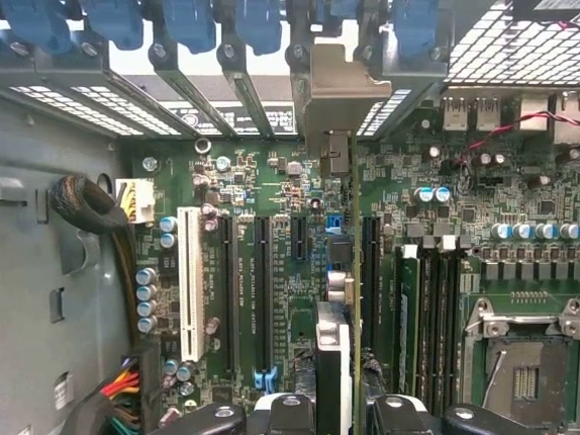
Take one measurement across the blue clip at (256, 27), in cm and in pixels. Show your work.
True size ≈ 1.2 cm
Edges: (235, 27), (281, 27)
Size in pixels = 281 - 235 = 46 px
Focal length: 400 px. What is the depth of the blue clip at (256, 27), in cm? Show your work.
Distance = focal length × true size / size in pixels = 400 × 1.2 / 46 = 10.4 cm
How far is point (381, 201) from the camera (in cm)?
23.0
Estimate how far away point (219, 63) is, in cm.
11.8
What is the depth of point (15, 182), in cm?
14.7
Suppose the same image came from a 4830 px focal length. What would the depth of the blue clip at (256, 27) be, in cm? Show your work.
Distance = focal length × true size / size in pixels = 4830 × 1.2 / 46 = 126.0 cm
